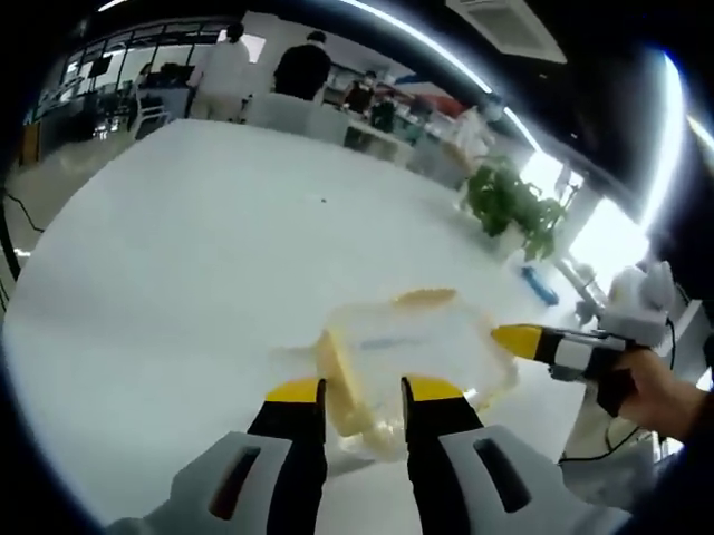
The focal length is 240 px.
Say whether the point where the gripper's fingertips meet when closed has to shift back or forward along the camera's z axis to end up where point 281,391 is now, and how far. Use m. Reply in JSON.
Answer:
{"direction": "back", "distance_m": 0.038}

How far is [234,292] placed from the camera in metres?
0.205

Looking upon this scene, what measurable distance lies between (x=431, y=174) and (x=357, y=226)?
4.401 ft

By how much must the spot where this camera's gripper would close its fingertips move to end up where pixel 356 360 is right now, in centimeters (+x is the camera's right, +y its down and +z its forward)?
(-0.4, 3.2, 7.9)

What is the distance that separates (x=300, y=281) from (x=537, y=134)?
5.465 m

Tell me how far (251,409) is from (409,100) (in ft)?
16.537

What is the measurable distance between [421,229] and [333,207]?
22.1 centimetres

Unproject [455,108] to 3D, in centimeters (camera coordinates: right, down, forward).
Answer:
(202.9, -355.1, 406.6)

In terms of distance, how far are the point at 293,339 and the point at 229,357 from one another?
2.41 inches

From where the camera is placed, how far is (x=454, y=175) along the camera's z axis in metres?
1.397

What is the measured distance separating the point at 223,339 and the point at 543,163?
576.3 cm

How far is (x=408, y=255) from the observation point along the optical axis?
406mm

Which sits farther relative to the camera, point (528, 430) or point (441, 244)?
point (441, 244)

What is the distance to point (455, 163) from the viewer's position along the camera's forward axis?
4.389ft

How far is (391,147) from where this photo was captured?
2715mm

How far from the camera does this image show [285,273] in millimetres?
253

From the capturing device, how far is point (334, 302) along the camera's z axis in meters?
0.253

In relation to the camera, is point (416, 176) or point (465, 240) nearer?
point (465, 240)

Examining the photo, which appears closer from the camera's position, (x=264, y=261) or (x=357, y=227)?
(x=264, y=261)

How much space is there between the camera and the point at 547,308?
0.567 metres

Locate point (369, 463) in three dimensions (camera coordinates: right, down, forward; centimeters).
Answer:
(0.5, 14.8, 13.6)

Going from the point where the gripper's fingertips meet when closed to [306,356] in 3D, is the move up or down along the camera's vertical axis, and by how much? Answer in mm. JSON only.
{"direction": "down", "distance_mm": 24}

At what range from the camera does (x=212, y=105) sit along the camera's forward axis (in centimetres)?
223.2

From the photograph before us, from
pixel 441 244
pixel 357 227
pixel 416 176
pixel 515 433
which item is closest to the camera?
pixel 515 433

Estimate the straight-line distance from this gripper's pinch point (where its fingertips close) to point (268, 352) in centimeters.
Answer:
9.5

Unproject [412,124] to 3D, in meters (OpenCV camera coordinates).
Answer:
(0.823, -2.471, 3.437)

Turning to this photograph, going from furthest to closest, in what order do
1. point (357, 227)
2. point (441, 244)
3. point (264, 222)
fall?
point (441, 244) > point (357, 227) > point (264, 222)
